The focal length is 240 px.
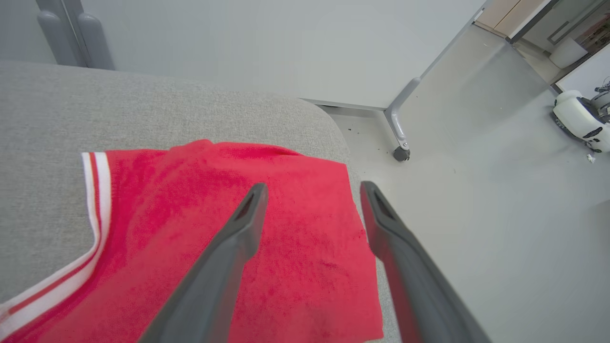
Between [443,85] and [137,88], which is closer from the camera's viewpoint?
[137,88]

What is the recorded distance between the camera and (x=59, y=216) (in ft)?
0.532

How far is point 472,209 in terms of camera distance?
87.9 centimetres

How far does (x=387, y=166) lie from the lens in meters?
0.865

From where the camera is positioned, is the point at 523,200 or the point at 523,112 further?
the point at 523,112

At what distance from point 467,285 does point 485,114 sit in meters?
1.082

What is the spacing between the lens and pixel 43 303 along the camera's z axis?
0.121 m

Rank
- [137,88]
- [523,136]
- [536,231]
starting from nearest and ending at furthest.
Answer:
[137,88]
[536,231]
[523,136]

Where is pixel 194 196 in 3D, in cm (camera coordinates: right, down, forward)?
(-7.8, 1.8, 16.7)

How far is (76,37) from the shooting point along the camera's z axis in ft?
1.373

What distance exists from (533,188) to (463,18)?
3.171 feet

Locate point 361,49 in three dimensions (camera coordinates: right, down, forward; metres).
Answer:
(0.149, -0.313, 0.600)

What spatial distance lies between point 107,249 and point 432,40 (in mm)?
798

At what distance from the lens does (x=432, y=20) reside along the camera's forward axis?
57.3cm

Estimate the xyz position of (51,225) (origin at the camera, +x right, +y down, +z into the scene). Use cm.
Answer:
(-17.8, 3.8, 15.8)

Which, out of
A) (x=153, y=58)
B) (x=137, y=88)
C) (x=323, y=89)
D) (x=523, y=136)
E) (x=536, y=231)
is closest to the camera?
(x=137, y=88)

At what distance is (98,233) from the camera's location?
14.8cm

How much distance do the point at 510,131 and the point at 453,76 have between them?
46.7 centimetres

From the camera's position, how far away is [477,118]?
127.5 cm

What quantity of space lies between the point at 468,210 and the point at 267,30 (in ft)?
2.989

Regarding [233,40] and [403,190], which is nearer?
[233,40]

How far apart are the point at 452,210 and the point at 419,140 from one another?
1.053 ft

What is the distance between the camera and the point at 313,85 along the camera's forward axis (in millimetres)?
674
